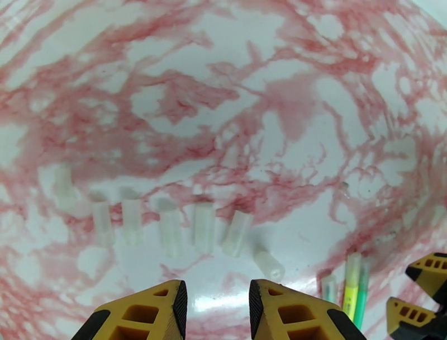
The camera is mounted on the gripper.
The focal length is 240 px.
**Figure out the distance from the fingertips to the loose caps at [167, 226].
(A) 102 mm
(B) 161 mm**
A

